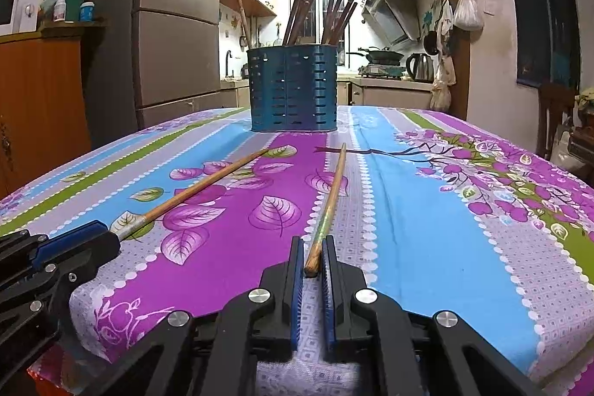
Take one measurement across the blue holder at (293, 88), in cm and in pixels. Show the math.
Actual span ~ 14.0 cm
Edges: (249, 88), (336, 87)
Span in the image = sqrt((336 - 249)**2 + (88 - 87)**2) = 87 px
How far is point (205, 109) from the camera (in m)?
1.09
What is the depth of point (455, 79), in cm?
121.8
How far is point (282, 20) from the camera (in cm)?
302.0
